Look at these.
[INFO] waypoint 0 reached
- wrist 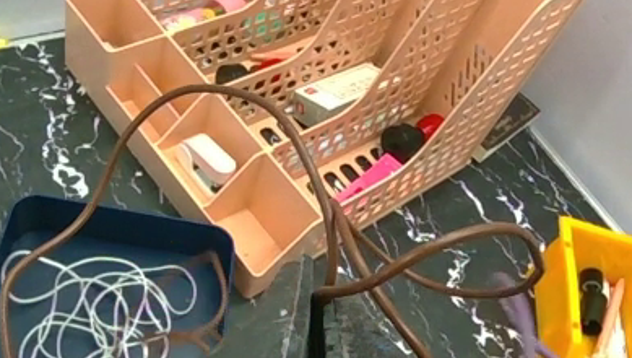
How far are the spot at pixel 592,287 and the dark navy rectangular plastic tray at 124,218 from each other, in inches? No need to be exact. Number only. 19
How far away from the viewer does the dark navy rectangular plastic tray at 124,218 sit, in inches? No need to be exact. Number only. 24
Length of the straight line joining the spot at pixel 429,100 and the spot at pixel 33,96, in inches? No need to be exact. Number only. 17
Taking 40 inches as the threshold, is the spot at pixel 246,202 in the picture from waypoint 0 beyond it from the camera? No
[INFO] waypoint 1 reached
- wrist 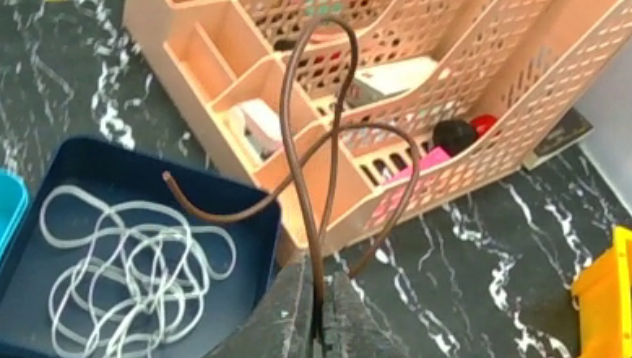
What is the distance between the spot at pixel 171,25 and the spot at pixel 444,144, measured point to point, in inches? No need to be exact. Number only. 12
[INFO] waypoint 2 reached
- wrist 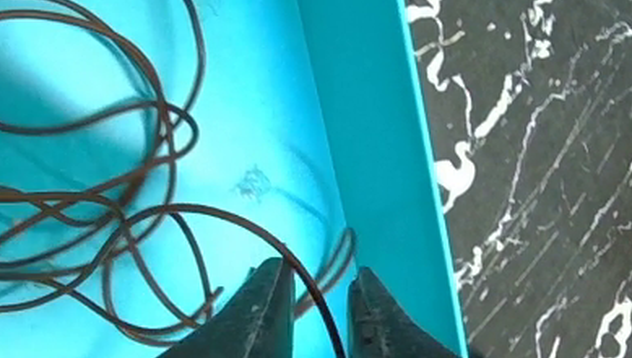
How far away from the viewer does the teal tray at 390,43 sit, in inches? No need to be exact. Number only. 7
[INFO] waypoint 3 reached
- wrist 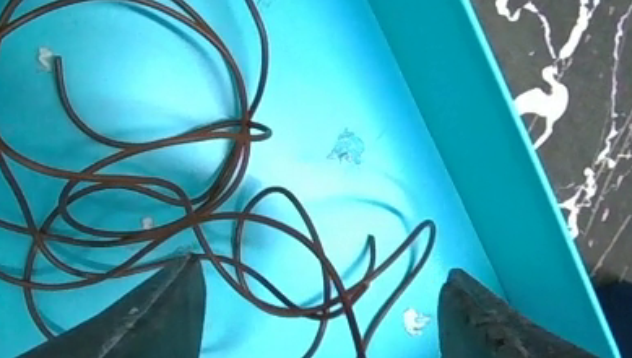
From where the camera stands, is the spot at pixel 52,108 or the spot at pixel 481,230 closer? spot at pixel 52,108
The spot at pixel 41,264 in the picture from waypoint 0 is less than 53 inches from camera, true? Yes
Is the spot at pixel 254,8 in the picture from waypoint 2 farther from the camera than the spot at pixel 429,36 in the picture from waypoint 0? No
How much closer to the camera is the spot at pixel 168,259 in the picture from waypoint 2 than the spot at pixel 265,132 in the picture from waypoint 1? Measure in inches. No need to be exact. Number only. 16
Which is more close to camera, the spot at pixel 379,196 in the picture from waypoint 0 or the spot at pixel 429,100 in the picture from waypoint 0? spot at pixel 379,196 in the picture from waypoint 0
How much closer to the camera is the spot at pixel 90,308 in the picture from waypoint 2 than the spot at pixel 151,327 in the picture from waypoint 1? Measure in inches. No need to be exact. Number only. 13
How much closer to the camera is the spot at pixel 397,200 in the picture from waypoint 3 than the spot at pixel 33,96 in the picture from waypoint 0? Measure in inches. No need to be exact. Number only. 19
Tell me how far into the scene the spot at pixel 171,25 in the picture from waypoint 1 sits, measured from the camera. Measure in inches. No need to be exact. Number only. 26
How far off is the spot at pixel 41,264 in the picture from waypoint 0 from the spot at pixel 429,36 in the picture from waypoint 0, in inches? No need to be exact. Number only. 16
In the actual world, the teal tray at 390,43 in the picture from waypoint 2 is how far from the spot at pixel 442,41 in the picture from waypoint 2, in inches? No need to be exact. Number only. 3
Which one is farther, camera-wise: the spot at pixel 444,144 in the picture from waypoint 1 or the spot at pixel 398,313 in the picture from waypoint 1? spot at pixel 444,144 in the picture from waypoint 1
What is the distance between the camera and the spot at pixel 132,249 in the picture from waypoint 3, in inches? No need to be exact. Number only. 8
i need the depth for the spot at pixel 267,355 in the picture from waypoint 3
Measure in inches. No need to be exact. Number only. 9
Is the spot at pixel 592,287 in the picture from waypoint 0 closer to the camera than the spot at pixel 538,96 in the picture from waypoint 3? No
